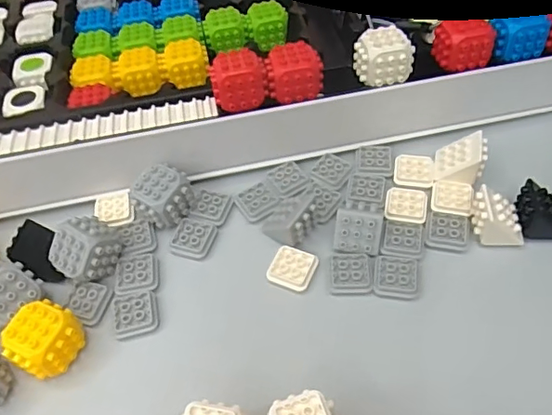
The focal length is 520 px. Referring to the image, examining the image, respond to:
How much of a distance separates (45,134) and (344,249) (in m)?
0.220

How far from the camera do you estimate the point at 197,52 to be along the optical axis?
42.3cm

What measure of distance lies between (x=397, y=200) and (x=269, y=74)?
12.2cm

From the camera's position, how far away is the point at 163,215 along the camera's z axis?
348 millimetres

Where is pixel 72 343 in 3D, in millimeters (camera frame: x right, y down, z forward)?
(-117, 79, 303)

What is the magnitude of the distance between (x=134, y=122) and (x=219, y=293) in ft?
0.439

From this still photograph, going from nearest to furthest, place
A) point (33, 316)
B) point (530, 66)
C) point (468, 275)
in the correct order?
point (33, 316)
point (468, 275)
point (530, 66)

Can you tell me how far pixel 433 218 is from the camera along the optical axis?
0.349m

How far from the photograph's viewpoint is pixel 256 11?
450 mm

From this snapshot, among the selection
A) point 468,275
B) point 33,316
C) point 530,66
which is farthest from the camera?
point 530,66

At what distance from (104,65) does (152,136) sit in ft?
0.331

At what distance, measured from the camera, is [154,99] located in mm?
378

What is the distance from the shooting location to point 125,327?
31.8 centimetres

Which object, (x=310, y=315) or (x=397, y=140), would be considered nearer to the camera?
(x=310, y=315)

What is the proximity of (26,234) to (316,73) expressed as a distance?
217 millimetres

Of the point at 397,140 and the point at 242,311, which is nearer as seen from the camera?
the point at 242,311

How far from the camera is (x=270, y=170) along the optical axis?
387 millimetres

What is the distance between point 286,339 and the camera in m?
0.309

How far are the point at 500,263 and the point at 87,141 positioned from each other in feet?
0.923

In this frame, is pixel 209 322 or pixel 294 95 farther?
pixel 294 95

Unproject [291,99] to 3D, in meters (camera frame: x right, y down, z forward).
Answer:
(0.010, -0.074, 0.356)

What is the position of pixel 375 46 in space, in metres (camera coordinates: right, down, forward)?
(0.067, -0.108, 0.352)

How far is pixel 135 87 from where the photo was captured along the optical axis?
42.1cm
